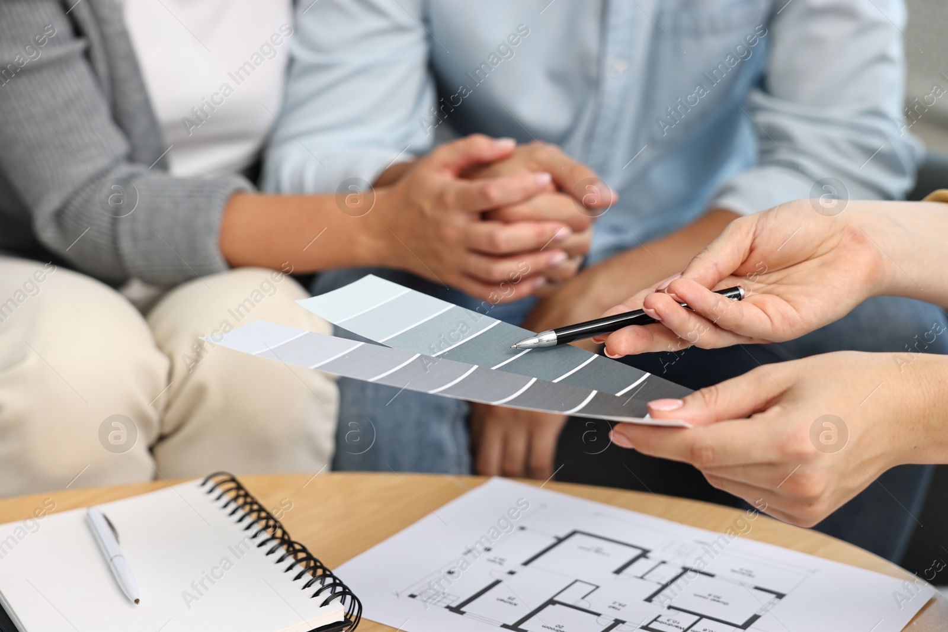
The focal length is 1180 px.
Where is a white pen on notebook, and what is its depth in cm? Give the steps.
Position in the image: (113, 551)
Edge pixels: (91, 507), (137, 603)
Size in the image = √((137 − 91)² + (603 − 507)²) = 106 px
Actual size ≈ 6.5 cm
Depth = focal length × actual size / size in the image = 1180 × 6.5 / 106 = 72.4 cm
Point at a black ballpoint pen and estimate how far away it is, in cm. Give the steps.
Position in the image: (601, 325)
Edge pixels: (512, 347), (743, 291)
Size in the image = √((743 − 512)² + (347 − 291)²) = 238 px
Actual size ≈ 14.5 cm
Depth = focal length × actual size / size in the image = 1180 × 14.5 / 238 = 71.9 cm
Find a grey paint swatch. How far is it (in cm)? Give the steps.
Position in the image: (429, 374)
Edge pixels: (210, 339), (680, 423)
Size in the image = √((680 − 210)² + (423 − 339)²) = 477 px
Actual size ≈ 27.3 cm
Depth = focal length × actual size / size in the image = 1180 × 27.3 / 477 = 67.5 cm
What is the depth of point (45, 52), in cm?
105.6
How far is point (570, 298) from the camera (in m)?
1.059
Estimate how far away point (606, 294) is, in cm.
105.8
